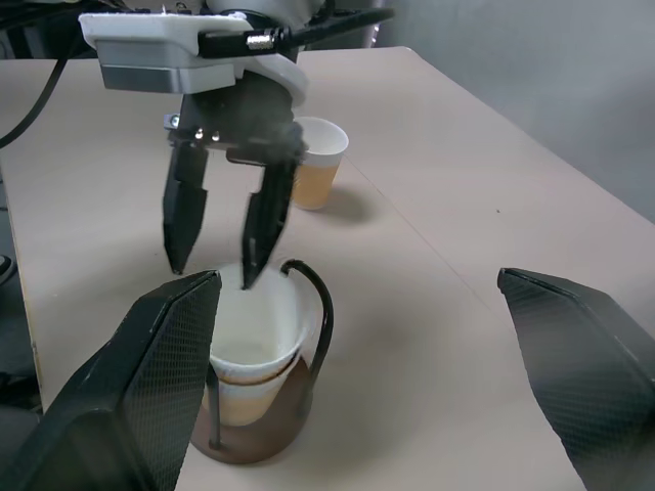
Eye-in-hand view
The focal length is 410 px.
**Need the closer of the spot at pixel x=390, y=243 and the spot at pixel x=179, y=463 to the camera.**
Looks like the spot at pixel x=179, y=463.

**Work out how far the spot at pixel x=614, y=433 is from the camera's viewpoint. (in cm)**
Somewhere near 6.4 cm.

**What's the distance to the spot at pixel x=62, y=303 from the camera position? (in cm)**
34.0 cm from the camera.

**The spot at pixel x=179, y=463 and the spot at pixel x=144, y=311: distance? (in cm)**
~2.9 cm

